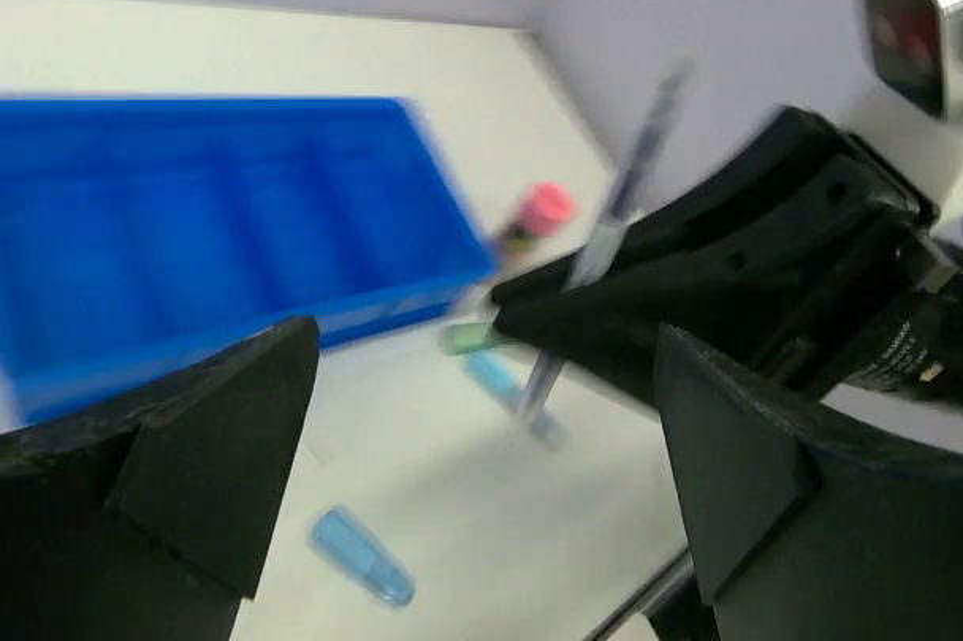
The pen sideways from the fingers: how far, in millimeters?
35 millimetres right
How far does the TCP still need to travel forward to reach the level of the pen, in millimeters?
about 57 millimetres
